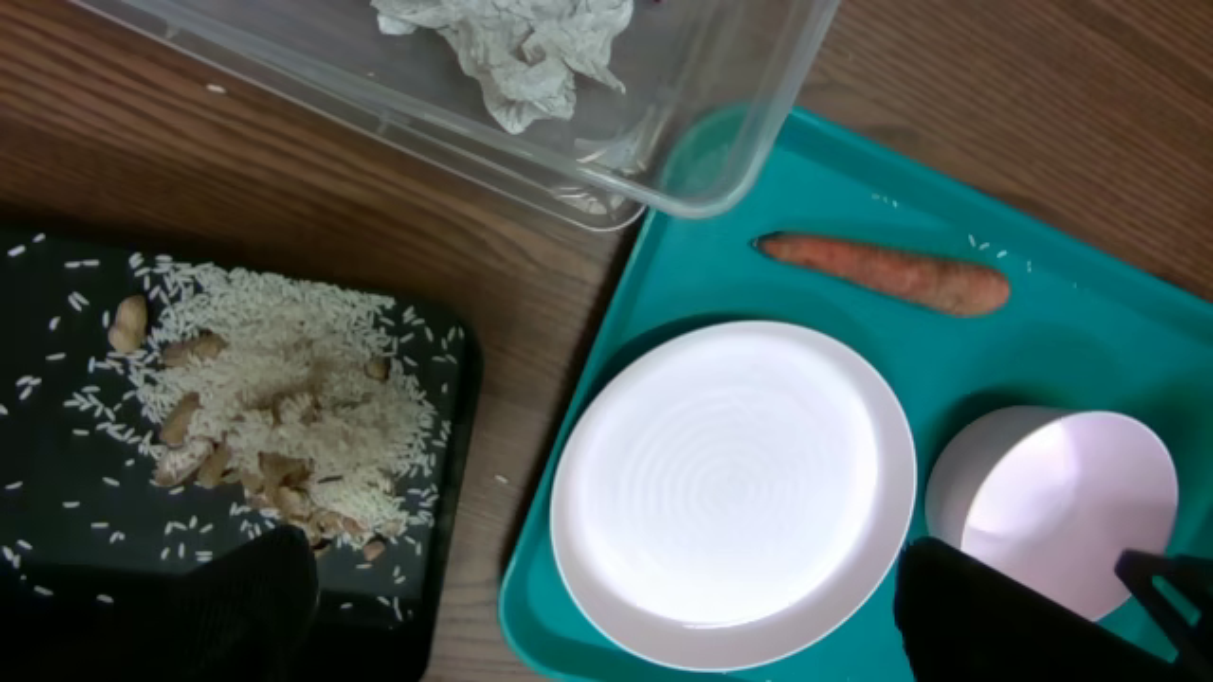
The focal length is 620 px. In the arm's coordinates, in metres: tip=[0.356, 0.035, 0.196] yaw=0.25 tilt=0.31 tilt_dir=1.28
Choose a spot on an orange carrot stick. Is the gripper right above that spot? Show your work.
Orange carrot stick: at (958, 287)
Spot straight below the gripper: (536, 333)
Gap right in the image ≈ 0.195 m
Gap up in the image ≈ 0.024 m
Image right, in the arm's axes = (cos(yaw), sin(yaw)) = (cos(0.25), sin(0.25)) = (0.969, 0.247)
Image up, in the arm's axes = (-sin(yaw), cos(yaw)) = (-0.247, 0.969)
Move = gap right × image right + gap up × image up = 0.195 × (0.969, 0.247) + 0.024 × (-0.247, 0.969) = (0.183, 0.071) m
Goal = tip + move = (0.356, 0.035) + (0.183, 0.071) = (0.539, 0.106) m
Distance to move = √(0.183² + 0.071²) = 0.196 m
Lined up (within 0.02 m)? 0.196 ≥ 0.02, so no
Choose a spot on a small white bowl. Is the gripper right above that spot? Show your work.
Small white bowl: at (1054, 485)
Spot straight below the gripper: (536, 333)
Gap right in the image ≈ 0.289 m
Gap up in the image ≈ -0.090 m
Image right, in the arm's axes = (cos(yaw), sin(yaw)) = (cos(0.25), sin(0.25)) = (0.969, 0.247)
Image up, in the arm's axes = (-sin(yaw), cos(yaw)) = (-0.247, 0.969)
Move = gap right × image right + gap up × image up = 0.289 × (0.969, 0.247) + (-0.090) × (-0.247, 0.969) = (0.302, -0.016) m
Goal = tip + move = (0.356, 0.035) + (0.302, -0.016) = (0.658, 0.019) m
Distance to move = √(0.302² + (-0.016)²) = 0.302 m
Lined up (within 0.02 m)? 0.302 ≥ 0.02, so no
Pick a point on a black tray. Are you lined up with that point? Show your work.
Black tray: at (57, 461)
Spot straight below the gripper: (536, 333)
Gap right in the image ≈ -0.210 m
Gap up in the image ≈ -0.054 m
Image right, in the arm's axes = (cos(yaw), sin(yaw)) = (cos(0.25), sin(0.25)) = (0.969, 0.247)
Image up, in the arm's axes = (-sin(yaw), cos(yaw)) = (-0.247, 0.969)
Move = gap right × image right + gap up × image up = -0.210 × (0.969, 0.247) + (-0.054) × (-0.247, 0.969) = (-0.190, -0.104) m
Goal = tip + move = (0.356, 0.035) + (-0.190, -0.104) = (0.166, -0.069) m
Distance to move = √((-0.190)² + (-0.104)²) = 0.217 m
Lined up (within 0.02 m)? 0.217 ≥ 0.02, so no
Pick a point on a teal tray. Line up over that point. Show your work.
Teal tray: at (1096, 341)
Spot straight below the gripper: (536, 333)
Gap right in the image ≈ 0.306 m
Gap up in the image ≈ -0.009 m
Image right, in the arm's axes = (cos(yaw), sin(yaw)) = (cos(0.25), sin(0.25)) = (0.969, 0.247)
Image up, in the arm's axes = (-sin(yaw), cos(yaw)) = (-0.247, 0.969)
Move = gap right × image right + gap up × image up = 0.306 × (0.969, 0.247) + (-0.009) × (-0.247, 0.969) = (0.299, 0.067) m
Goal = tip + move = (0.356, 0.035) + (0.299, 0.067) = (0.655, 0.102) m
Distance to move = √(0.299² + 0.067²) = 0.306 m
Lined up before the move (within 0.02 m)? 0.306 ≥ 0.02, so no
